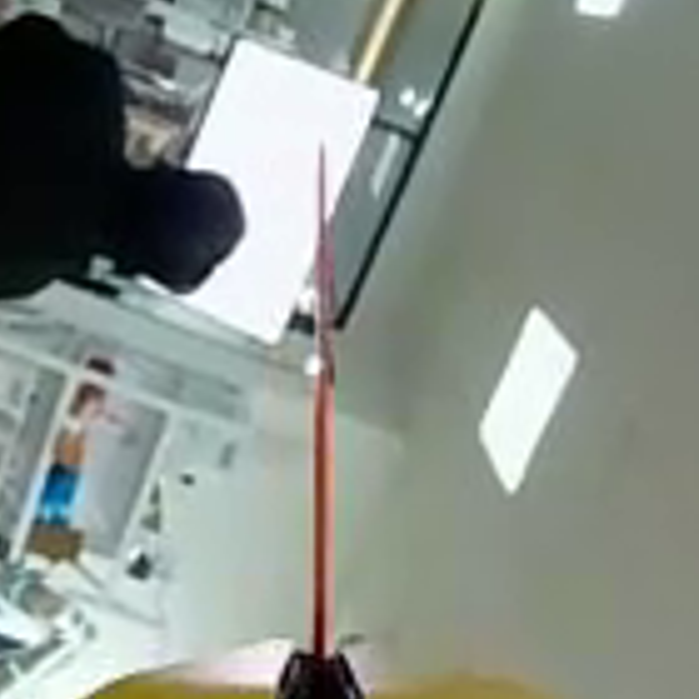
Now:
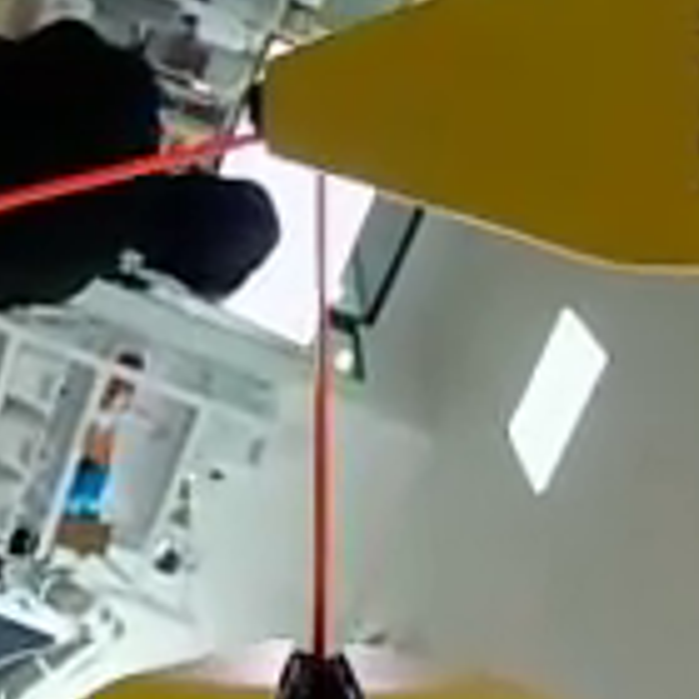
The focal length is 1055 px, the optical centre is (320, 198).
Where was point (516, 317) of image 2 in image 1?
[485, 316]
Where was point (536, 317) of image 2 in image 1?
[505, 317]
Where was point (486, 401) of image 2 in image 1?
[457, 402]
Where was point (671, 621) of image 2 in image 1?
[645, 617]
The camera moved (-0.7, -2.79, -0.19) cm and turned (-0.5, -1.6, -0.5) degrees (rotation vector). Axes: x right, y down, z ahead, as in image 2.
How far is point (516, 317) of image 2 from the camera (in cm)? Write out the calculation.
Same point in image 1: (485, 316)
Lens distortion: small
Without the rotation = (485, 316) rotated by (0.5, 1.6, 0.5) degrees = (514, 309)
Parallax in y = 309 - 317 = -8 px, too small to triangulate
Depth ≈ 465.3 cm
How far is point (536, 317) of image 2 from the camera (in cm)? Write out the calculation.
Same point in image 1: (505, 317)
Lens distortion: small
Without the rotation = (505, 317) rotated by (0.5, 1.6, 0.5) degrees = (534, 310)
Parallax in y = 310 - 317 = -7 px, too small to triangulate
Depth ≈ 440.6 cm
